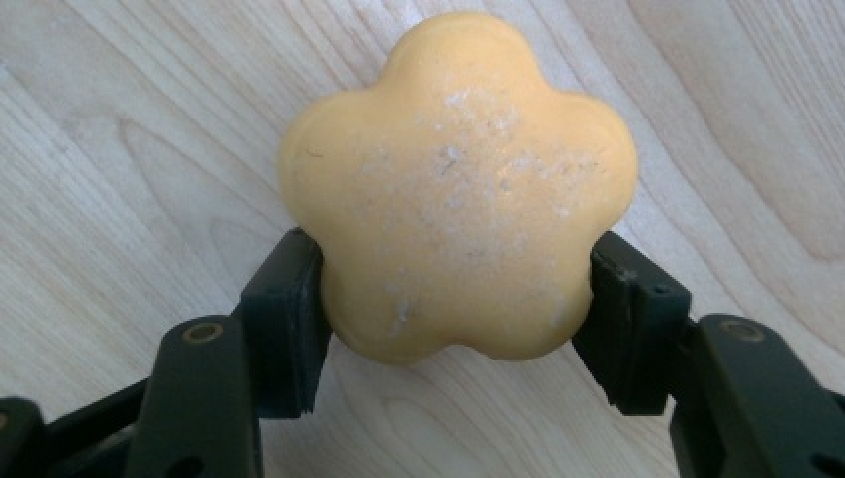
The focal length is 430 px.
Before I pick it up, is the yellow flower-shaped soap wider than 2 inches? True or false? True
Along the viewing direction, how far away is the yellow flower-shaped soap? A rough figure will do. About 3 inches
